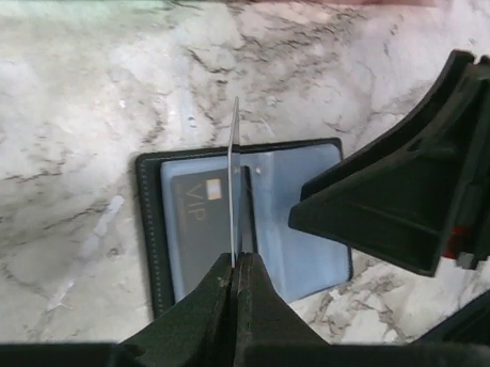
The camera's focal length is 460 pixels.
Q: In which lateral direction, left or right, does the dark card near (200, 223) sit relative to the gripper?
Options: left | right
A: left
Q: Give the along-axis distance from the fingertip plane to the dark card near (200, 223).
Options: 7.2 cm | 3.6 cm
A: 7.2 cm
